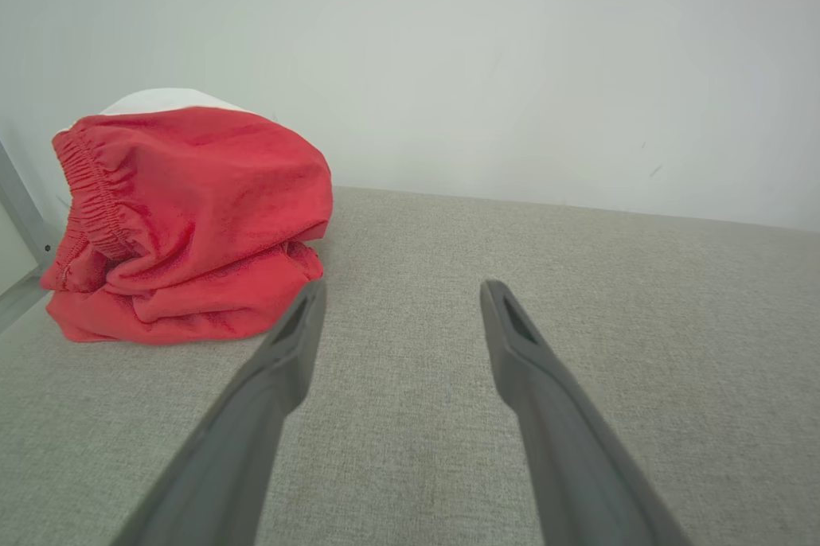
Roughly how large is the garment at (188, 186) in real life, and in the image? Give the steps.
Real size ≈ 14.7 cm
Edge pixels: (183, 340), (191, 97)
Apparent size = √((191 − 183)² + (340 − 97)²) = 243 px
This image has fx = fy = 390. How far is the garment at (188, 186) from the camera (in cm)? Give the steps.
Depth = focal length × real size ÷ apparent size = 390 × 14.7 ÷ 243 = 23.6 cm
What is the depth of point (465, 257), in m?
0.316
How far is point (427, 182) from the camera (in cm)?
59.5
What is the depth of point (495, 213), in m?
0.395
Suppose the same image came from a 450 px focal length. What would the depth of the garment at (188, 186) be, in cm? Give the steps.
Depth = focal length × real size ÷ apparent size = 450 × 14.7 ÷ 243 = 27.2 cm
